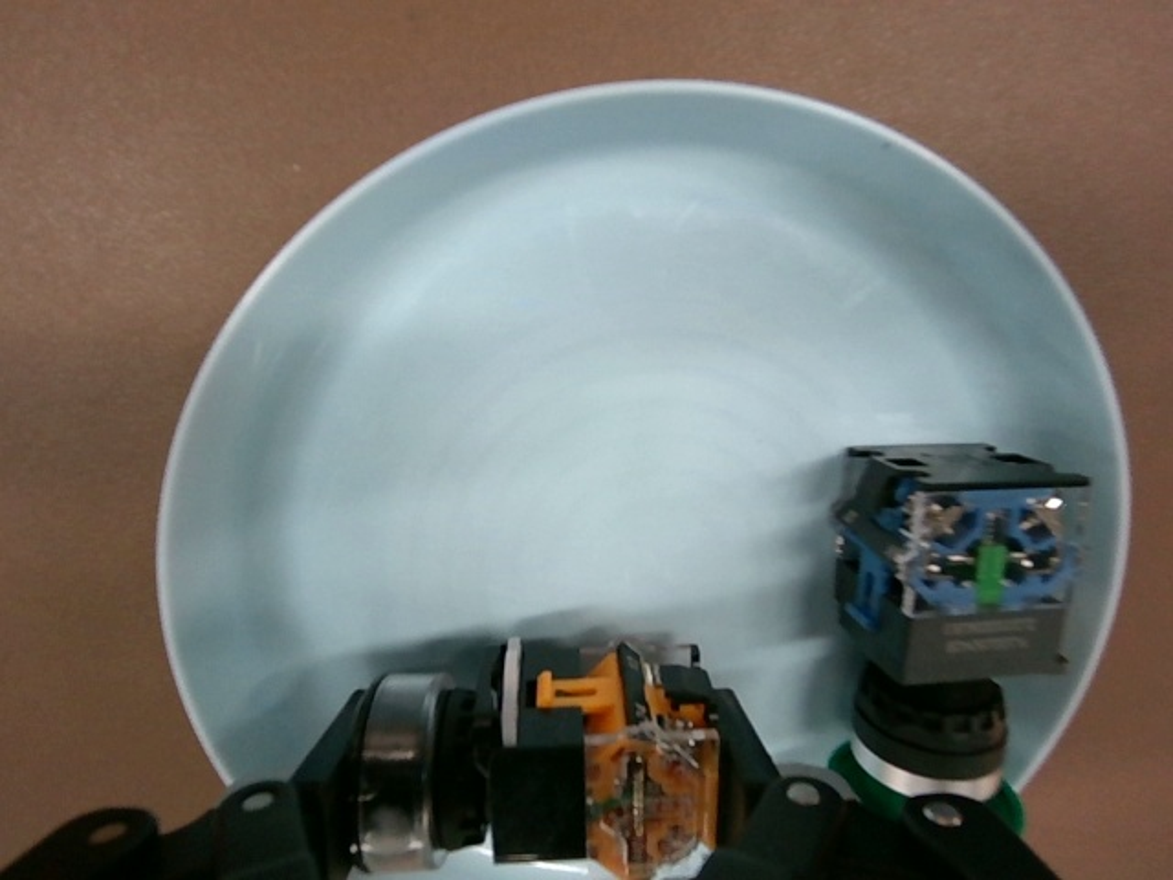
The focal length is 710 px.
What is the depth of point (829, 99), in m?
0.135
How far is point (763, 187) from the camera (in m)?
0.134
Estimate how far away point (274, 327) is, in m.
0.124
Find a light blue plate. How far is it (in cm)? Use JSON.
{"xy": [605, 367], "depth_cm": 14.3}
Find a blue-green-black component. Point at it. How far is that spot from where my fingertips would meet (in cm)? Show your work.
Where the fingertips would meet: at (547, 716), depth ≈ 16.4 cm
Blue-green-black component: at (963, 571), depth ≈ 12.9 cm
Forward = object depth - fingertip depth = 12.9 - 16.4 = -3.5 cm
Right of the fingertips ≈ 7.8 cm
Down from the fingertips ≈ -4.0 cm
Distance = sqrt(forward^2 + right^2 + down^2) = sqrt((-3.5)^2 + 7.8^2 + (-4.0)^2) = 9.4 cm
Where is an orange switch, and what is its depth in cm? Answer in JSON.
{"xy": [614, 759], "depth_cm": 12.1}
